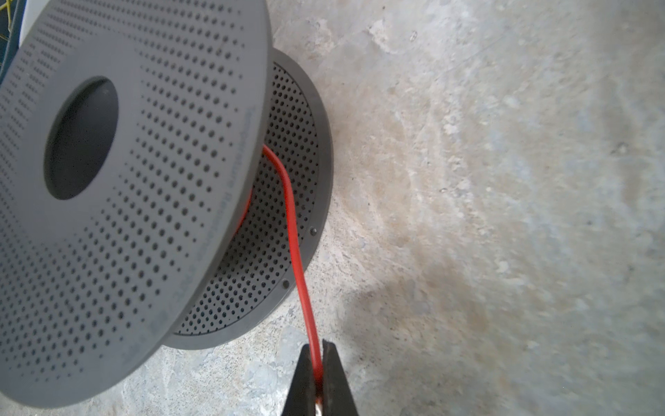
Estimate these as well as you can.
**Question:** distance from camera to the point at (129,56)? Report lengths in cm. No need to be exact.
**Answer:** I'd say 10 cm.

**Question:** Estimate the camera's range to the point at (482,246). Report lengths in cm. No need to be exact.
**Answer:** Depth: 10 cm.

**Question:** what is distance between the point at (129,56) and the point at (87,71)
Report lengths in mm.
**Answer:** approx 35 mm

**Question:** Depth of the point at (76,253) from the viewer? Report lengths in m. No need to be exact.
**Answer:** About 0.10 m.

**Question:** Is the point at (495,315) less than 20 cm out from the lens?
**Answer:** Yes

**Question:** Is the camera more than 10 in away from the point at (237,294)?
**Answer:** No

